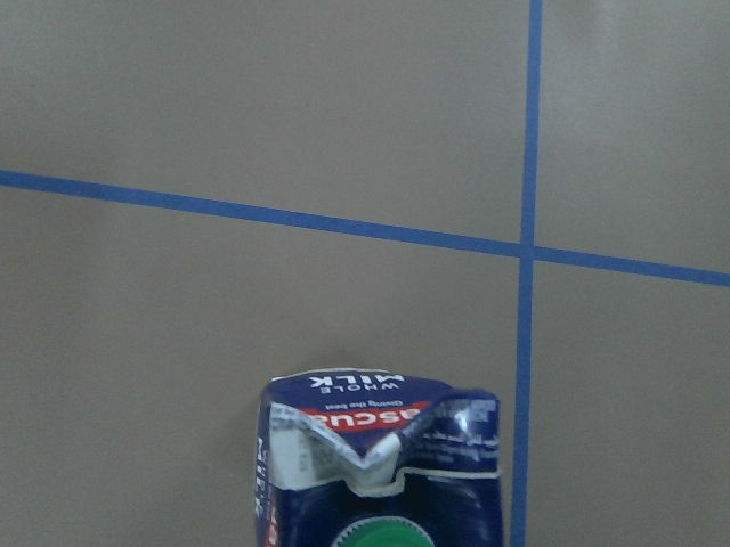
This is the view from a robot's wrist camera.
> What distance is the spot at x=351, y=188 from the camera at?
36.3 centimetres.
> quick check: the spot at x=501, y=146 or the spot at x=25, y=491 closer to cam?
The spot at x=25, y=491.
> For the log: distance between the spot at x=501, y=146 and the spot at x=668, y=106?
14.7 centimetres.
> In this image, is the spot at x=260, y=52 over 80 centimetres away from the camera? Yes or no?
No.
